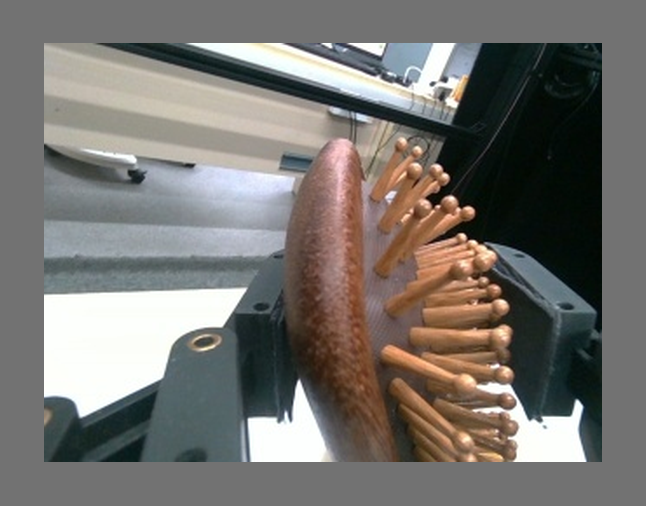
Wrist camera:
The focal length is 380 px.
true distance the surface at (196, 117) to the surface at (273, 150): 27.4 centimetres.
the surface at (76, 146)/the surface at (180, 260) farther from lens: The surface at (180, 260).
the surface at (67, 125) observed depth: 109.4 centimetres.
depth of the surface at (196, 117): 119.4 centimetres.
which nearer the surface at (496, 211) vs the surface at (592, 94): The surface at (592, 94).
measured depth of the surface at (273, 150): 135.6 centimetres.
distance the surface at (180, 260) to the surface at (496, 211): 117.0 centimetres.
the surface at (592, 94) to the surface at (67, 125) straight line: 156.3 centimetres.
